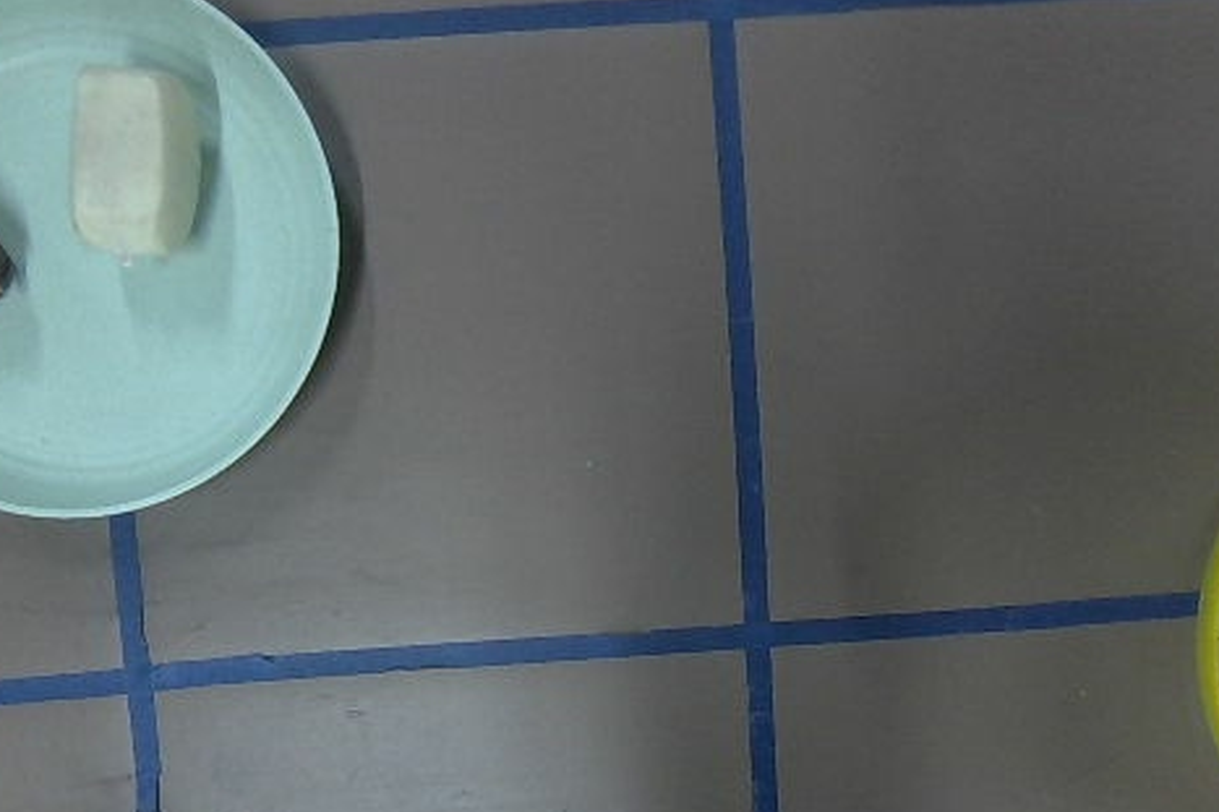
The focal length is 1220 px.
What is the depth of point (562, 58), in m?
0.459
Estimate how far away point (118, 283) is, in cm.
46.3
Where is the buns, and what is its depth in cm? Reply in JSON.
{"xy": [137, 163], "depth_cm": 42.9}
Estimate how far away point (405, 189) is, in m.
0.464
